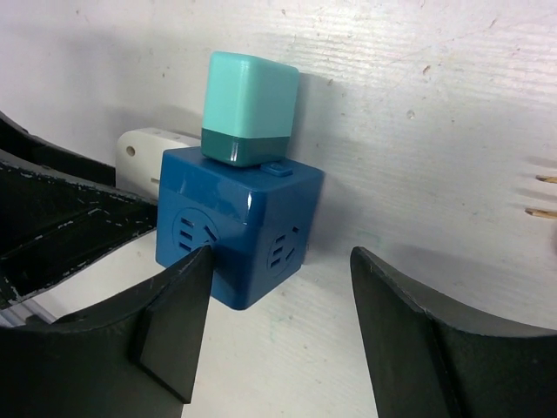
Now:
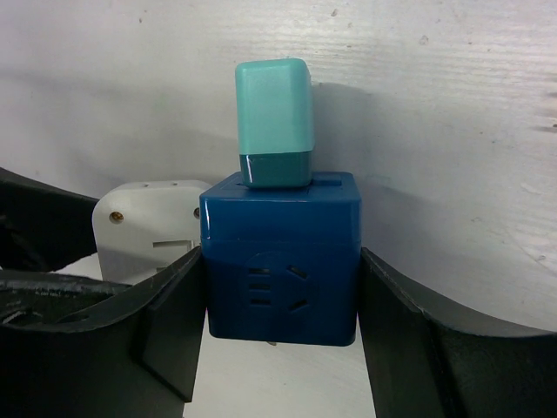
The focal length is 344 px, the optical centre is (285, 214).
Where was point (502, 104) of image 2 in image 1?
[483, 180]
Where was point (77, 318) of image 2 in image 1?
on the gripper
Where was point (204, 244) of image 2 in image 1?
moved
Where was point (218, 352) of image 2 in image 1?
[224, 374]
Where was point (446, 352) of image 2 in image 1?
on the gripper
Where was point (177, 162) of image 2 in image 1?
hidden
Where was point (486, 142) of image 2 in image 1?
[467, 213]
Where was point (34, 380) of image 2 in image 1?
on the gripper
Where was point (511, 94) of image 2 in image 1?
[491, 171]
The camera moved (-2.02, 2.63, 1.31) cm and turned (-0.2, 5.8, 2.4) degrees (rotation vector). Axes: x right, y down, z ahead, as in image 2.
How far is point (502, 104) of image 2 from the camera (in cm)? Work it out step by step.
In image 1: (483, 180)
Lens distortion: small
With the camera's turn undone = (483, 180) rotated by (0.2, -5.8, -2.4) degrees = (438, 173)
Parallax in y = 173 - 104 = 69 px
Pixels from centre = 173 - 214 = -41 px
Depth = (focal length × move down - pixels from centre × move ahead) / parallax = (344 × 2.63 - (-41) × 1.31) / 69 = (904.72 - (-53.71)) / 69 = 958.43 / 69 = 13.9 cm
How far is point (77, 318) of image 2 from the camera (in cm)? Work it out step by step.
In image 1: it moves with the camera, so can't triangulate
Depth by eye ≈ 7.4 cm
